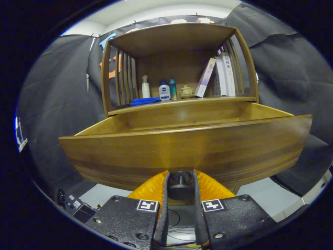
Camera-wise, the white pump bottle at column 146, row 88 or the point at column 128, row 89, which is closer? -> point at column 128, row 89
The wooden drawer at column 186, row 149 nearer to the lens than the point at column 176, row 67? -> yep
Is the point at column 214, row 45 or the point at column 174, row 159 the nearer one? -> point at column 174, row 159
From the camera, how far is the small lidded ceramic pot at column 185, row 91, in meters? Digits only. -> 0.573
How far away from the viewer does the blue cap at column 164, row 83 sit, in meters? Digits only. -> 0.616
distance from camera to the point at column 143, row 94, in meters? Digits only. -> 0.641
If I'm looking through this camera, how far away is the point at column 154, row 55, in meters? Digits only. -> 0.598
